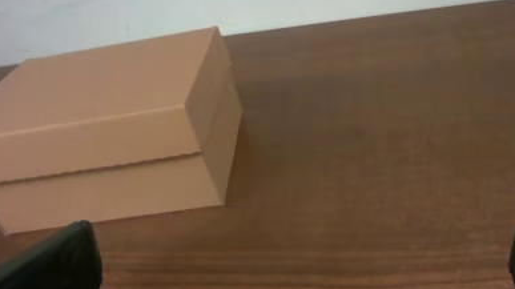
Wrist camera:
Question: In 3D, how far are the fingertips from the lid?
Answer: Around 0.257 meters

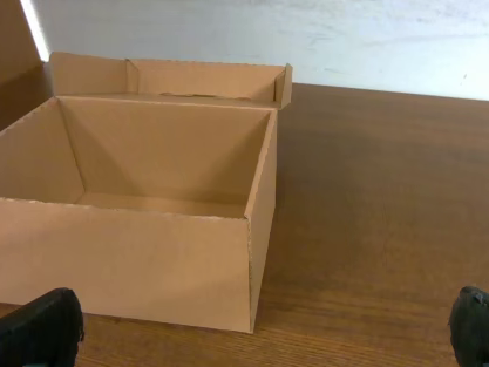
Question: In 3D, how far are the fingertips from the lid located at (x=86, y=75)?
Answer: Around 0.352 meters

